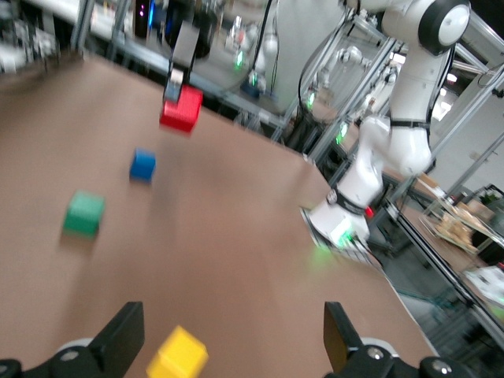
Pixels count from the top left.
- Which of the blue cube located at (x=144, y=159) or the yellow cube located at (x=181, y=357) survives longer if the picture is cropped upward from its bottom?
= the blue cube
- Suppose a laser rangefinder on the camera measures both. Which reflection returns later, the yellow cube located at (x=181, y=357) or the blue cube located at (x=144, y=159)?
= the blue cube
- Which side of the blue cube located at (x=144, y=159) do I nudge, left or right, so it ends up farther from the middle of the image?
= right
